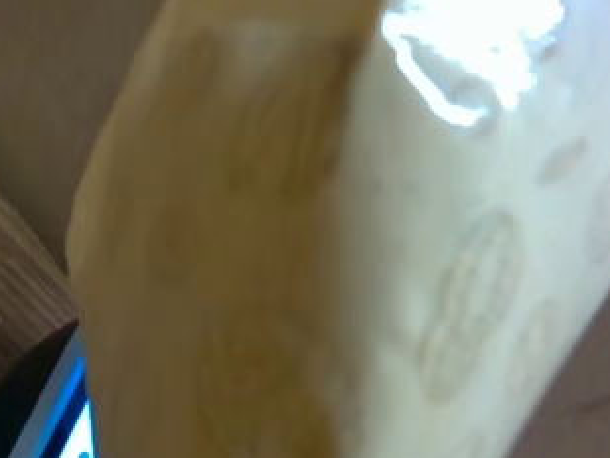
the camera and the spot at pixel (591, 366) more than 300 mm apart?
No.
What is the depth value of the spot at pixel (68, 358)?
194 mm.
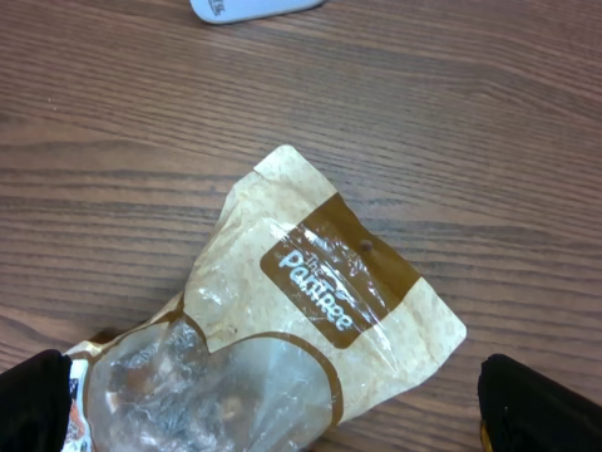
the camera and the spot at pixel (290, 72) more than 430 mm apart?
No.
What is the depth value of the spot at pixel (430, 301)?
231 mm.
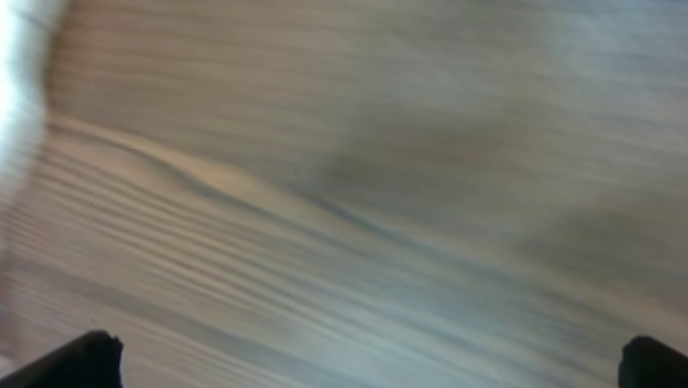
the camera and the spot at pixel (317, 42) more than 110 mm apart?
Yes.
What is the depth value of the spot at pixel (39, 230)?
235 mm.
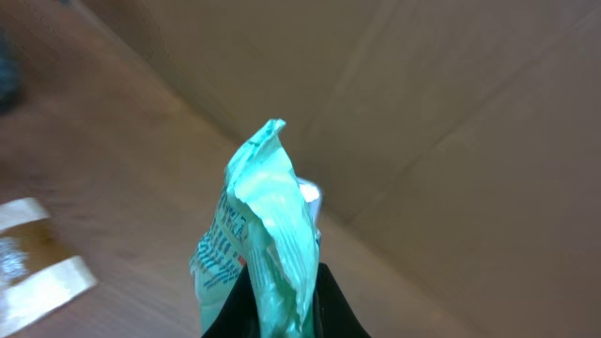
the camera and the spot at pixel (450, 305) more than 400 mm apart?
Yes.
What is the depth value of the spot at pixel (436, 36)?
296 mm.
